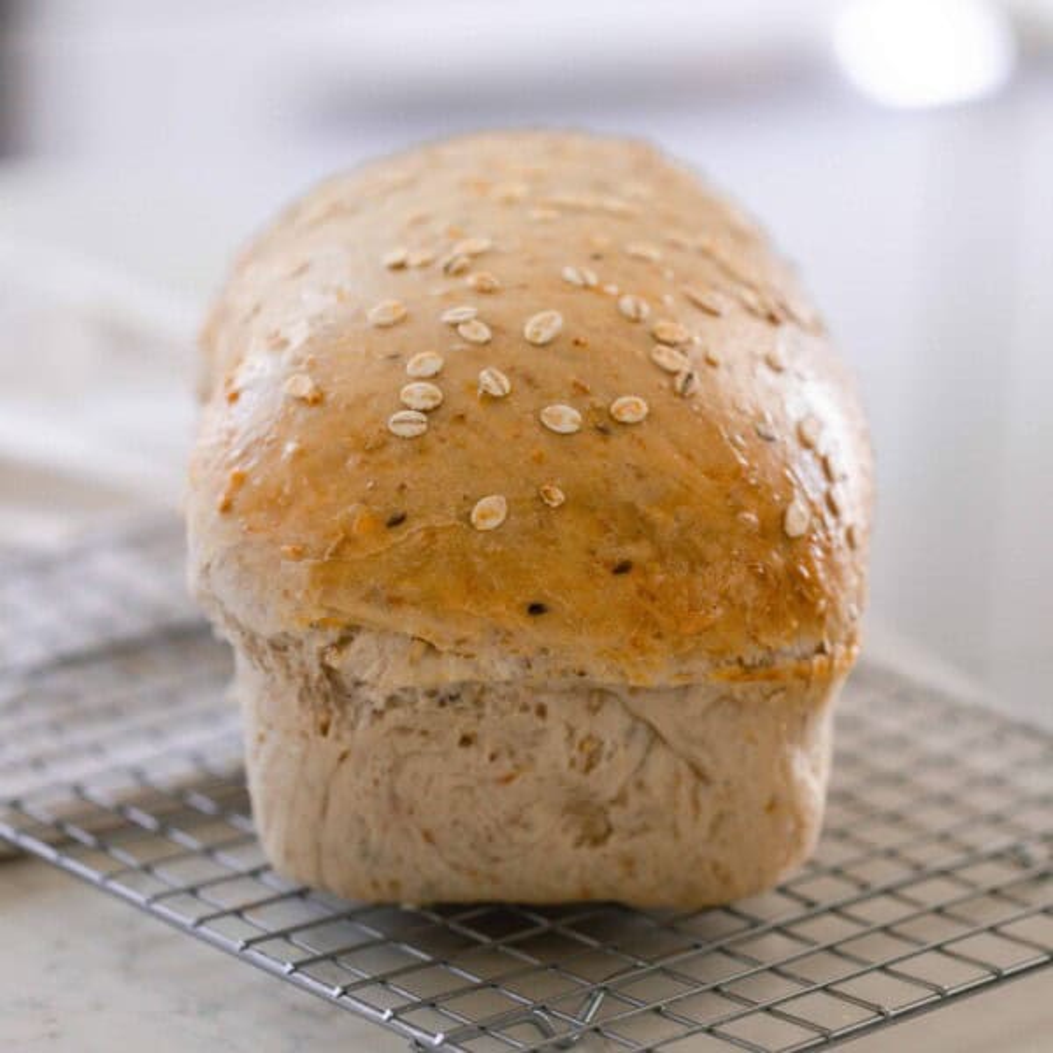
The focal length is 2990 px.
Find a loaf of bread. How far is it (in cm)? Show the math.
Position in the image: (530, 532)
Edge pixels: (467, 137), (588, 895)
Apparent span = sqrt((588 - 467)^2 + (895 - 137)^2) = 768 px
Actual span ≈ 13.5 cm
Distance from the camera = focal length * actual span / apparent span = 2990 * 13.5 / 768 = 52.6 cm
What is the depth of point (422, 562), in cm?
50.3
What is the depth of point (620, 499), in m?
0.51
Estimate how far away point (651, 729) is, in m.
0.52
